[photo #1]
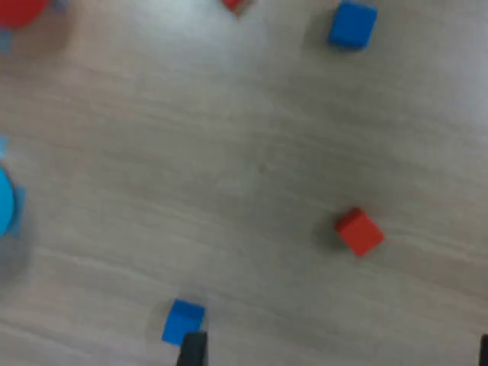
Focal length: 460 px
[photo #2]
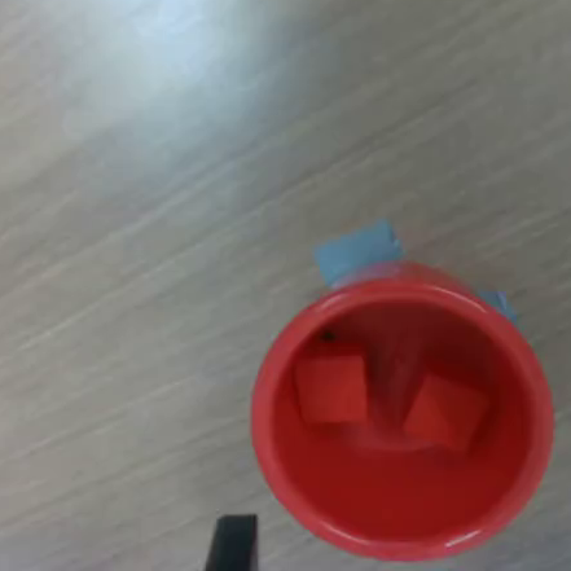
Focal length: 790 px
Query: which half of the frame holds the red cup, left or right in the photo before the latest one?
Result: Left.
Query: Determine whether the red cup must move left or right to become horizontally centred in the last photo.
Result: Left.
